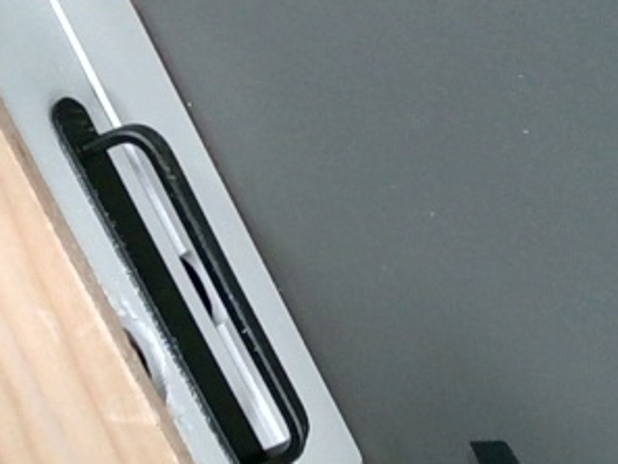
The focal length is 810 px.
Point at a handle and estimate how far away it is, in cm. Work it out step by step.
Position in the image: (263, 462)
Opposite edges: (157, 312), (232, 272)
Span in the image = √((232 − 157)² + (312 − 272)²) = 85 px
Real span ≈ 3.7 cm
Distance from the camera = focal length × real span / span in the image = 810 × 3.7 / 85 = 35.3 cm
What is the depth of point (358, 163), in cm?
48.8
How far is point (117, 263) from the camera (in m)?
0.33
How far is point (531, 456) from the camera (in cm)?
51.1
